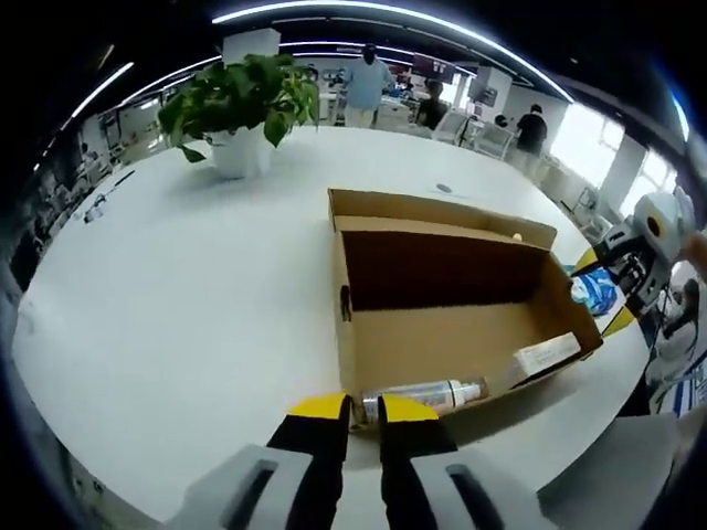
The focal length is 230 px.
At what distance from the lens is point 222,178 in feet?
1.419

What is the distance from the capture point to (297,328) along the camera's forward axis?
0.231m

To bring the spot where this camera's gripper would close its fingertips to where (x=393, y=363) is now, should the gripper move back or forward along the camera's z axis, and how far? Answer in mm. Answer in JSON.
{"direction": "forward", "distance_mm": 92}

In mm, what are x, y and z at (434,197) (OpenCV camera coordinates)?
(153, -198, 465)

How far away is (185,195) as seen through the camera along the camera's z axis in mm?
377

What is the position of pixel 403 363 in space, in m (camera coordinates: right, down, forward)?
(0.038, 0.075, 0.218)

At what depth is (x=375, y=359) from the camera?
0.713 ft

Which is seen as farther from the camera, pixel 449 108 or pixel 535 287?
pixel 449 108

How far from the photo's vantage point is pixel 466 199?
0.494 meters

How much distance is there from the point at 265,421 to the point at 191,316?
150 millimetres

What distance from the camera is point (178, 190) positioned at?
39.3 centimetres

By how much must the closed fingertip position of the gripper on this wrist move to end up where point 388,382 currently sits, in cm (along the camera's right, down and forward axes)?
(2.5, 3.8, 7.9)

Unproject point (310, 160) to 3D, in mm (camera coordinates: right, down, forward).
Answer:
(-137, -324, 519)

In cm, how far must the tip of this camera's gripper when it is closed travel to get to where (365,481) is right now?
11.3

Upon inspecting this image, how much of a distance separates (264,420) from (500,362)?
10.08 inches

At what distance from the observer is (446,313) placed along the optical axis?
0.869 feet

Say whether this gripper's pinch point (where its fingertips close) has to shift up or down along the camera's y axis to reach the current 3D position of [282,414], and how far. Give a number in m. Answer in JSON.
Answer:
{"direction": "down", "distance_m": 0.061}

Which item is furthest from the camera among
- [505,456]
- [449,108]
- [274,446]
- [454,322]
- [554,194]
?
[554,194]

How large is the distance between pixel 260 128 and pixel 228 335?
1.332ft

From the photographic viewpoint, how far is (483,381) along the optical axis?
0.211 m

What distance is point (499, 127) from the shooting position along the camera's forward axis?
207.1cm

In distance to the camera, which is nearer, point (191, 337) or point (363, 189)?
point (191, 337)

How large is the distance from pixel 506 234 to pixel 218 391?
0.461 metres

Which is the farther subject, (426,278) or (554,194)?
(554,194)

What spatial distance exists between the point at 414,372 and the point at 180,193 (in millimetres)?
592

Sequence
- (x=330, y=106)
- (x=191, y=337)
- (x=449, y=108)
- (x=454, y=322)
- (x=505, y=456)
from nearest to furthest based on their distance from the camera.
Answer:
(x=505, y=456)
(x=191, y=337)
(x=454, y=322)
(x=449, y=108)
(x=330, y=106)

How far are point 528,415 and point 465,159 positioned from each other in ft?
2.970
